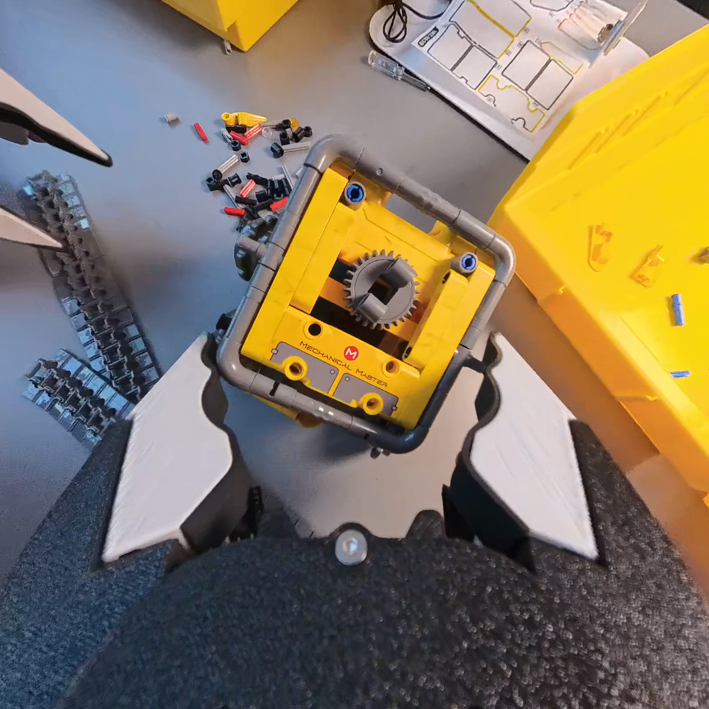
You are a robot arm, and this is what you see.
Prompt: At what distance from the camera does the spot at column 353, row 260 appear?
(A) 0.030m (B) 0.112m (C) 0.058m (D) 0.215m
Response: B

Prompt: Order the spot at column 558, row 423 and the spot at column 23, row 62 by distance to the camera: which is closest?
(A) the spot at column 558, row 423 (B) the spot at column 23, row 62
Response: A

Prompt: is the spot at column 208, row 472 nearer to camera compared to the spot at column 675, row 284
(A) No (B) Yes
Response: B

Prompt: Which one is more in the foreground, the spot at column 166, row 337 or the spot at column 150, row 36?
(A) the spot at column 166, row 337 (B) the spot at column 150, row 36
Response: A

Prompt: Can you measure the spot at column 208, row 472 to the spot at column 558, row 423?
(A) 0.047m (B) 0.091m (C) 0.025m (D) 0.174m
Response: B

